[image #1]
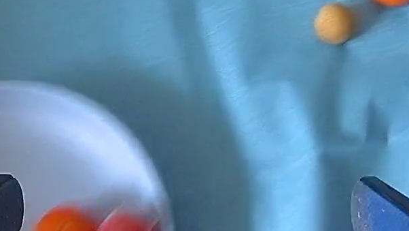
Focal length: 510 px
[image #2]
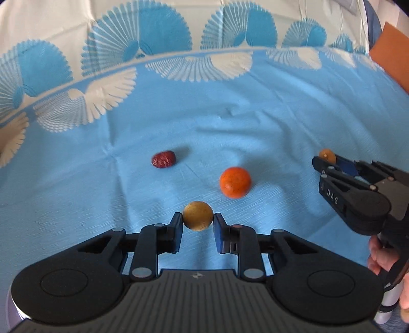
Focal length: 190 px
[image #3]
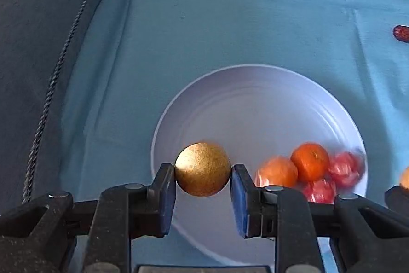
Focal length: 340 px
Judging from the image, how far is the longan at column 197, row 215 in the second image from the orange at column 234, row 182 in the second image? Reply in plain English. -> I'd say 8.3 centimeters.
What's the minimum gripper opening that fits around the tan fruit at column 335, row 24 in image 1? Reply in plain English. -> It's about 2.7 centimeters across.
